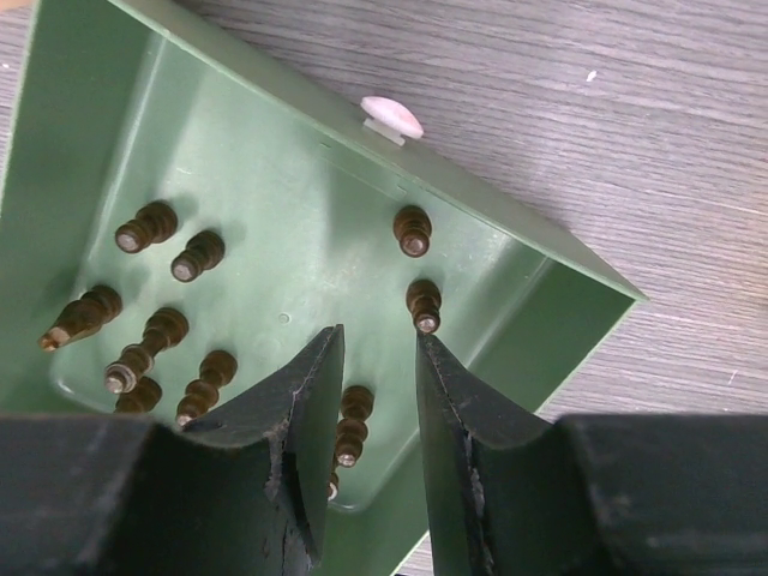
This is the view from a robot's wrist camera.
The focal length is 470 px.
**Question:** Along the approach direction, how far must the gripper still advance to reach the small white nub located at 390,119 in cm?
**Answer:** about 4.7 cm

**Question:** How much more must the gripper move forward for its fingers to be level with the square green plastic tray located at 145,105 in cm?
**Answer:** about 8.6 cm

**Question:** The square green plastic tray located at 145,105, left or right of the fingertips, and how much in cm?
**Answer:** left: 9.0 cm

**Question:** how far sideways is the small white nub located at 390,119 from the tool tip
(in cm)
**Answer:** right: 0.4 cm

